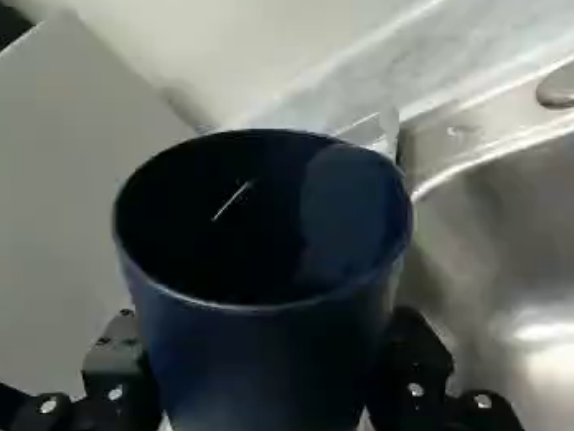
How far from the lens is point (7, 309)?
297 millimetres

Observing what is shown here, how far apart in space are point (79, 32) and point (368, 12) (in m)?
0.310

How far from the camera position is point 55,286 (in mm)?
329

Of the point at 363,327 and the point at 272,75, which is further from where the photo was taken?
the point at 272,75

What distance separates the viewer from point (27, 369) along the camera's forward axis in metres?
0.297

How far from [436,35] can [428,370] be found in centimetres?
36.9

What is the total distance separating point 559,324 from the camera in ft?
1.301

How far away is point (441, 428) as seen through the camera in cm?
11.5

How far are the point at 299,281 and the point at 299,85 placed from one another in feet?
1.189

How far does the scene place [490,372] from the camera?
396 mm

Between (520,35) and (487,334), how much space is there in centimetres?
29.1

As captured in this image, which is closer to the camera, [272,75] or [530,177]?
[530,177]

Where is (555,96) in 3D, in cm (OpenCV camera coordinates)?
(21.1, -9.4, 32.5)

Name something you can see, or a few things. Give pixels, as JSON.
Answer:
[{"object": "dark blue cup", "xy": [269, 403]}]

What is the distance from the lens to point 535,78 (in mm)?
359

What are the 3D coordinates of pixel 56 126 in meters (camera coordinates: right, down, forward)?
(-0.224, -0.086, 0.369)

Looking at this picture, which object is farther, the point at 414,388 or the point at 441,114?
the point at 441,114

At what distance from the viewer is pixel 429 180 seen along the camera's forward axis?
1.204 feet
